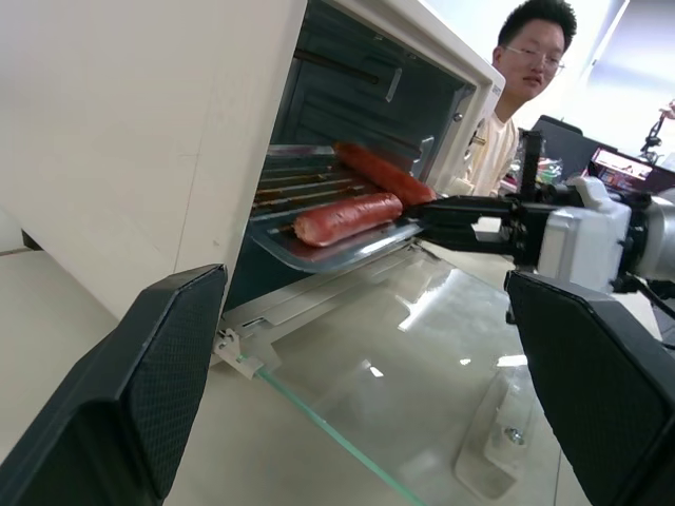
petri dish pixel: No petri dish in view
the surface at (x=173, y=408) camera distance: 70 millimeters
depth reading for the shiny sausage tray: 209 millimeters
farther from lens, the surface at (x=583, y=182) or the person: The person
